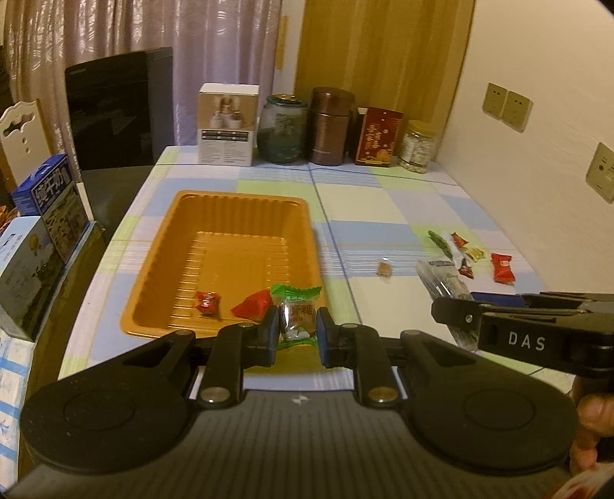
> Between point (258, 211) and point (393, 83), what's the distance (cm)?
Looks like 58.1cm.
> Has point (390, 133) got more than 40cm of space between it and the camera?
yes
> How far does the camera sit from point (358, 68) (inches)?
About 26.2in from the camera.
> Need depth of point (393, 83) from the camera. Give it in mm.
The depth is 702mm.
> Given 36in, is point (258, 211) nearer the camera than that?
yes
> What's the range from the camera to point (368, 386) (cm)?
6.3cm, roughly.
